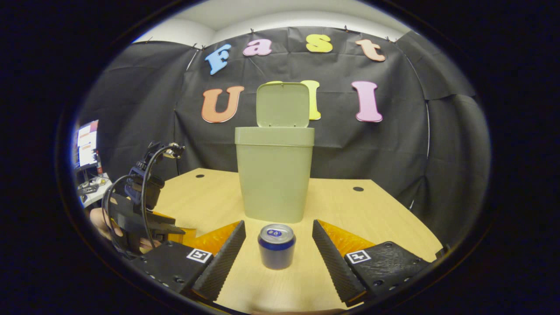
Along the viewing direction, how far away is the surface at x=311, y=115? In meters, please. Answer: 0.770 m
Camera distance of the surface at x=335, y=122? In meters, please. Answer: 0.735 m
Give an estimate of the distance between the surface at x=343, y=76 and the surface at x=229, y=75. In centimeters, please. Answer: 80.5 cm
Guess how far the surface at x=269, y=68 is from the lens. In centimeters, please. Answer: 76.6 cm
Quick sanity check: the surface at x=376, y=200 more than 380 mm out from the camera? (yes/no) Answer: yes
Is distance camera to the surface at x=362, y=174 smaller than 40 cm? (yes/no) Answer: no
